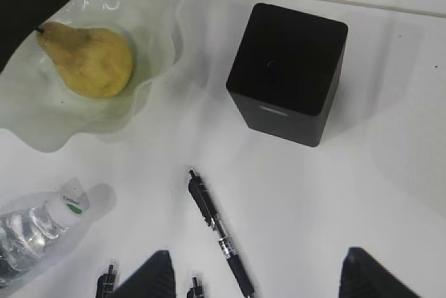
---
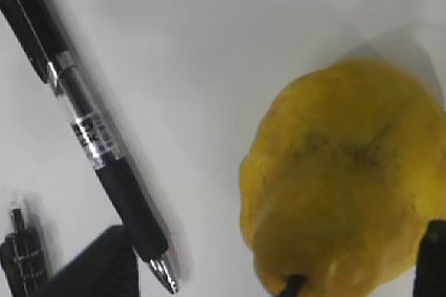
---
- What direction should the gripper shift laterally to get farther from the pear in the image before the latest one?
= right
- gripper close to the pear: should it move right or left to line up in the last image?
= right
